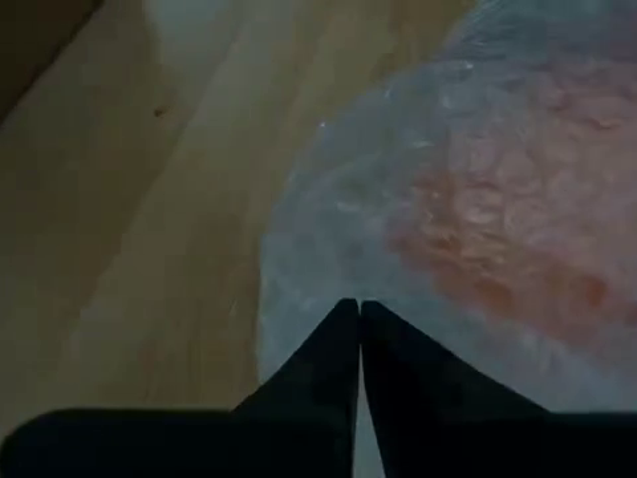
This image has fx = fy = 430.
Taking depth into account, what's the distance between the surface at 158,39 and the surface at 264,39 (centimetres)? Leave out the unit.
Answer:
5.9
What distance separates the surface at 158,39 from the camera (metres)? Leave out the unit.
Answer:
0.236
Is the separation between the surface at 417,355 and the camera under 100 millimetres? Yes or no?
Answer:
yes
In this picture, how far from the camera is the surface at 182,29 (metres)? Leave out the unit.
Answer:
0.243
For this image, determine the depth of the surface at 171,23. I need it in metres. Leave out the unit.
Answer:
0.245
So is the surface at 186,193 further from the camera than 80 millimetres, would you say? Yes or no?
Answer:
yes
